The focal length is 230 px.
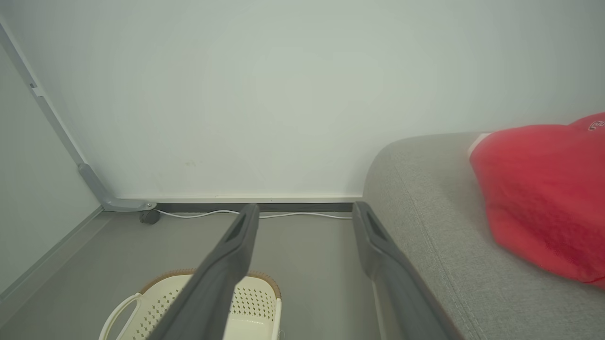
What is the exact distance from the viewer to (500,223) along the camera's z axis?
9.40 inches

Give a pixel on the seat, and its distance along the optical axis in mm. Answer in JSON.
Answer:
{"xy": [425, 202], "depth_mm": 338}

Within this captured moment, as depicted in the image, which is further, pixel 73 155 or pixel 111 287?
pixel 73 155

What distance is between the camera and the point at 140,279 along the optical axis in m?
0.68

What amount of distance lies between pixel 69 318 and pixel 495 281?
91.8 centimetres

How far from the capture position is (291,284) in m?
0.63

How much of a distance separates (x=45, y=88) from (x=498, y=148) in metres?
1.12

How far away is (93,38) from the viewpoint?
1.949 feet

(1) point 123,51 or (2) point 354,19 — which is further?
(1) point 123,51

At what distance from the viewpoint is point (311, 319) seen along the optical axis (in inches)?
21.50

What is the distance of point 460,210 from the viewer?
30.0 centimetres

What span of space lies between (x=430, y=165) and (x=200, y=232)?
749 mm

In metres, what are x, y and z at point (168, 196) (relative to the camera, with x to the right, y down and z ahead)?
(-0.514, 0.037, 0.904)

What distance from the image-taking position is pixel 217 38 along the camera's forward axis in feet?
1.89

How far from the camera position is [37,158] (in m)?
0.67

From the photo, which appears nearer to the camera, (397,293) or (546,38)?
(397,293)

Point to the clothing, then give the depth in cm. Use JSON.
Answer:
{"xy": [539, 198], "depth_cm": 20.4}

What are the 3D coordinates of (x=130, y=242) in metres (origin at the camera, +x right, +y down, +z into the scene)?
(-0.598, 0.197, 0.807)

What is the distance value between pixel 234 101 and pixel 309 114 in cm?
21.7
